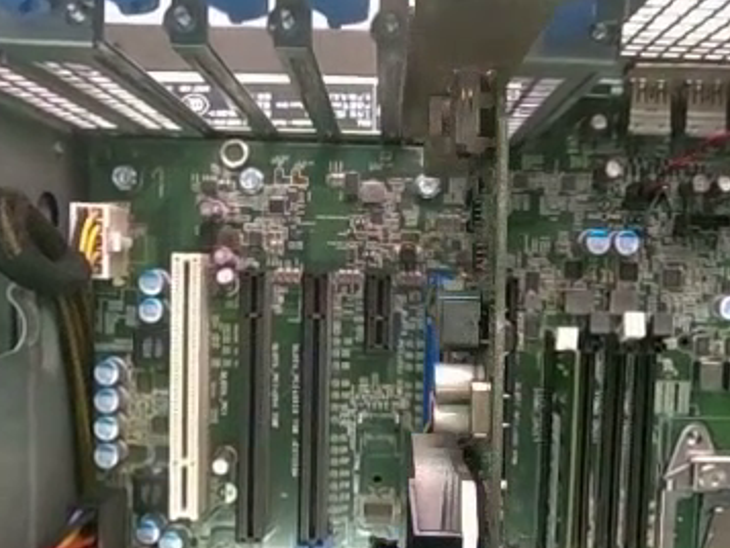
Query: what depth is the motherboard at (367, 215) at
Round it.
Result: 27 cm
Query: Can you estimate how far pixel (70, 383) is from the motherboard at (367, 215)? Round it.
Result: 11 cm
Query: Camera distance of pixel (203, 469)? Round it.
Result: 26 cm
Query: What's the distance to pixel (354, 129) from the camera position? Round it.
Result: 25 cm
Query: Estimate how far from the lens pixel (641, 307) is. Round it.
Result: 27 cm
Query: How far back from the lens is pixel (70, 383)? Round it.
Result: 27 cm
